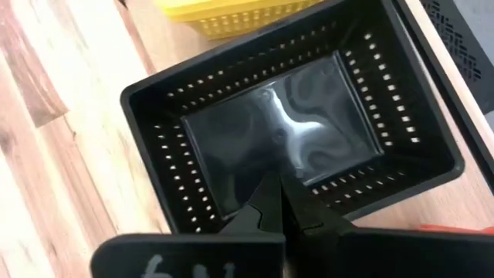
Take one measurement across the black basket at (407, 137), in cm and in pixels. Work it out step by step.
Real size ≈ 16.9 cm
Opposite edges: (154, 188), (424, 75)
Size in pixels = √((424 − 154)² + (188 − 75)²) = 293 px
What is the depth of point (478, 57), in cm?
49.2
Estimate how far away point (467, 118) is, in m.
0.224
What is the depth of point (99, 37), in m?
0.262
